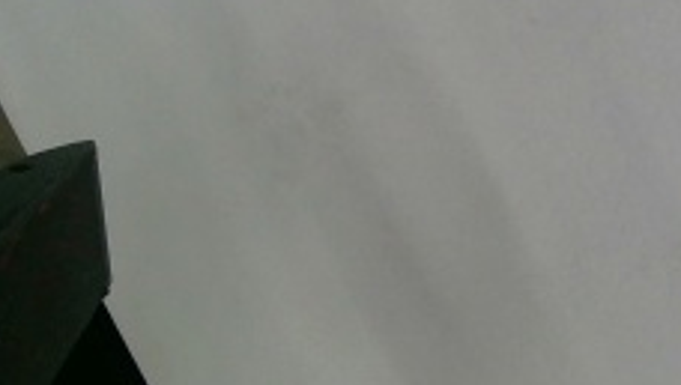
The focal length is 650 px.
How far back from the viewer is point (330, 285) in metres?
0.187

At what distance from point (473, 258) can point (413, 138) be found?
37 millimetres

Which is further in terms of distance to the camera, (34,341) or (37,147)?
(37,147)

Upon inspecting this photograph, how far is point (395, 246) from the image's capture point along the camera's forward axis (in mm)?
185

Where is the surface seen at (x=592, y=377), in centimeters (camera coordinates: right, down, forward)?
(7.1, 5.1, 18.7)

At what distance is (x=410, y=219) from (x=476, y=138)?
0.095 ft

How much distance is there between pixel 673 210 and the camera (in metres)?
0.179

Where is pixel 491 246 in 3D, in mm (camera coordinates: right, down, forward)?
(42, 15, 183)

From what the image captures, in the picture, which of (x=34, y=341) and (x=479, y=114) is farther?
(x=479, y=114)

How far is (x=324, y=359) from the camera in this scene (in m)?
0.191

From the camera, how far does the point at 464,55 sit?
176 mm

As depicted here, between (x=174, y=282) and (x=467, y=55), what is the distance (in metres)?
0.105

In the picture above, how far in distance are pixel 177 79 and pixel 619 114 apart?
123mm

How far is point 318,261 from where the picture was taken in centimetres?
18.7

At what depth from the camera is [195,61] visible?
181 mm

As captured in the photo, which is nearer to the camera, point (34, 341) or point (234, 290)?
point (34, 341)

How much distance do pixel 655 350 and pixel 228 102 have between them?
138 mm

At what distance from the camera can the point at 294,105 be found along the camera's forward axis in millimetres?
181

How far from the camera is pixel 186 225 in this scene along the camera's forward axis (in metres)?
0.188

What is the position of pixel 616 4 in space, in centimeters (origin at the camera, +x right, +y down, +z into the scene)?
(7.5, -5.1, 17.2)

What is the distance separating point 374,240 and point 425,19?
63 millimetres
